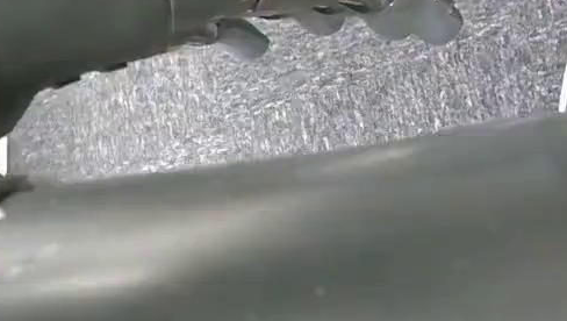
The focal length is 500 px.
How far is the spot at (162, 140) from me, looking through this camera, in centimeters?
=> The spot at (162, 140) sits about 80.0 cm away.
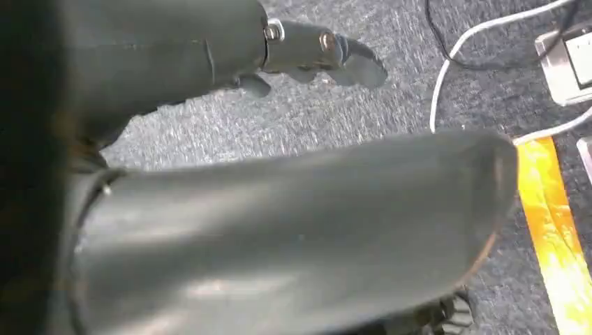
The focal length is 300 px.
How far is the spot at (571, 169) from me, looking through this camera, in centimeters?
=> The spot at (571, 169) sits about 39.4 cm away.
